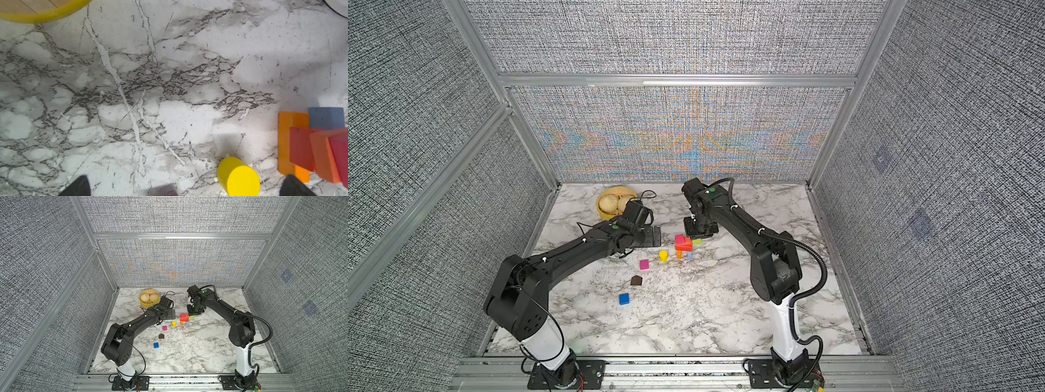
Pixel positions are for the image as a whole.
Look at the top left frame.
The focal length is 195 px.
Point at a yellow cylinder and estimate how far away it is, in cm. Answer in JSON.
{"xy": [239, 180], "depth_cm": 16.6}
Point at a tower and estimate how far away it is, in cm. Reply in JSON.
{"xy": [344, 153], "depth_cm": 12.1}
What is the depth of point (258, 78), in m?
0.212
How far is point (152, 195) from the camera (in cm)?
18.5
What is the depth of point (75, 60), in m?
0.194
